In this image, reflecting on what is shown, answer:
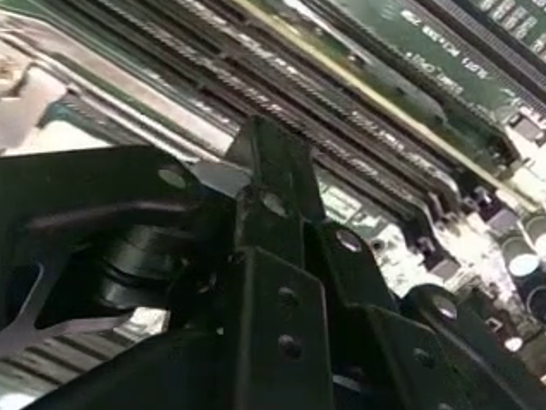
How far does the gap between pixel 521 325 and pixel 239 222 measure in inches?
5.74

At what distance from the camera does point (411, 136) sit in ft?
0.59

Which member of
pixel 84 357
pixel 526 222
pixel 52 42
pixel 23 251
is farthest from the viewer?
pixel 84 357

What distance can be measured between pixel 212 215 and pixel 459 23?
0.08 m

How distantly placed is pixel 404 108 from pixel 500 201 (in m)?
0.03

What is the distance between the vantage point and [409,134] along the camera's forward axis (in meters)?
0.18

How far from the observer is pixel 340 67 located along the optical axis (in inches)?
6.67

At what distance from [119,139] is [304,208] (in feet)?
0.21

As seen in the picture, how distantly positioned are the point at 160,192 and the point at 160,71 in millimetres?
69

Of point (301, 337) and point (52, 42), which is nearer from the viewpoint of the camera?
point (301, 337)

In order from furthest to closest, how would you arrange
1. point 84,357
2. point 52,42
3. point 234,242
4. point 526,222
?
point 84,357 → point 526,222 → point 52,42 → point 234,242

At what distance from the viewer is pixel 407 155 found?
18.6 centimetres

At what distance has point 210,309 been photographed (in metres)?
0.10

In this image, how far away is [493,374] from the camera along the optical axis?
107 mm

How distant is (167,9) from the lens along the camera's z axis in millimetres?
158

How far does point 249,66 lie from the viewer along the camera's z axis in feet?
0.55

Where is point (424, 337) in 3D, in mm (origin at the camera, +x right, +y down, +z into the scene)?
(22, 19, 99)

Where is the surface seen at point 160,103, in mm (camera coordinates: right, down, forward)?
(-29, -26, 172)

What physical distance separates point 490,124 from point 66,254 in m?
0.12

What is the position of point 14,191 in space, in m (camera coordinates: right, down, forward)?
(-0.035, -0.002, 0.088)

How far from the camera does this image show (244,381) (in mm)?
74

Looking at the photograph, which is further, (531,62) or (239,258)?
(531,62)

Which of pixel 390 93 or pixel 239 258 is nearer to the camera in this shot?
pixel 239 258
